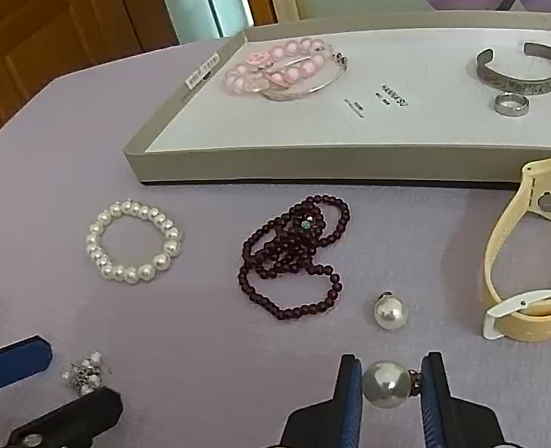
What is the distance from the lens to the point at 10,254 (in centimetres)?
31.5

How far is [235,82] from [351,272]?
0.715ft

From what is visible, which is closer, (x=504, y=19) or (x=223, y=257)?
(x=223, y=257)

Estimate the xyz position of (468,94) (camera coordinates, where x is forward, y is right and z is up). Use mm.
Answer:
(277, 121, 86)

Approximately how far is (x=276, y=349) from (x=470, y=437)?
0.115 metres

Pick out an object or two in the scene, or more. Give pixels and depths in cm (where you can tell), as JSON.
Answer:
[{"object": "grey tray", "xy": [316, 164], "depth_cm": 24.1}, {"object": "silver cuff", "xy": [518, 74], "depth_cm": 27.9}, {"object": "single round pearl earring", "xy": [386, 384], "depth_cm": 11.7}, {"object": "pink bead bracelet", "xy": [280, 62]}, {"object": "white pearl bracelet", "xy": [134, 242]}, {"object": "dark red bead necklace", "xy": [290, 256]}]

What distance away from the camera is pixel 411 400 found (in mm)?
152

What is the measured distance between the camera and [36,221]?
33.5 centimetres

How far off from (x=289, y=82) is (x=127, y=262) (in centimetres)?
18.3

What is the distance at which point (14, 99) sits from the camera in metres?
1.290

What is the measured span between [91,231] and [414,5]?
2.127 ft

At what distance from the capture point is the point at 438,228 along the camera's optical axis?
0.673 ft

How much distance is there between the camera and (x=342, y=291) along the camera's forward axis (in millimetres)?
197

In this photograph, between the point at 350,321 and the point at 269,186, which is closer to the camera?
the point at 350,321

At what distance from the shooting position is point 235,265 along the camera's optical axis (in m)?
0.229

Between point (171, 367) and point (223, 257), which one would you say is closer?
point (171, 367)

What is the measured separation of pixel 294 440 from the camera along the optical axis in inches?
3.40

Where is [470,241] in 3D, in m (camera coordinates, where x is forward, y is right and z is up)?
(0.194, 0.086, -0.007)
